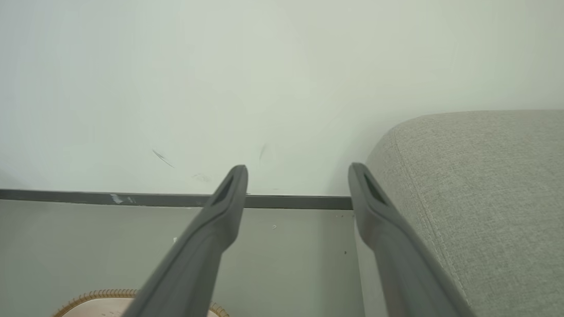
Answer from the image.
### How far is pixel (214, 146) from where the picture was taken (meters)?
Approx. 0.571 m.

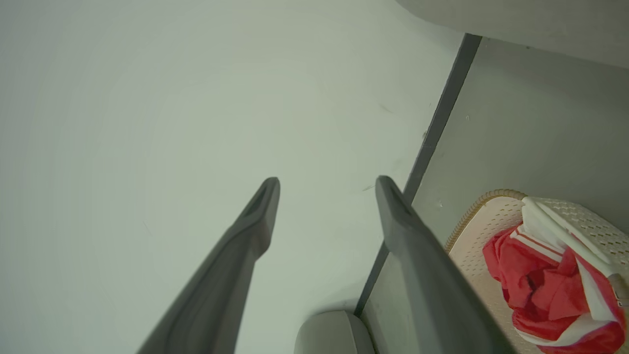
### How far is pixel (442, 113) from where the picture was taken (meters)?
Approx. 0.612 m.

